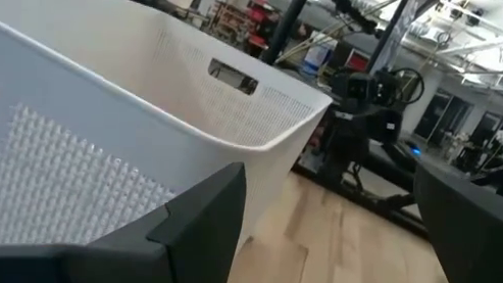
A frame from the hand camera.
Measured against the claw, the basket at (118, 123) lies left.
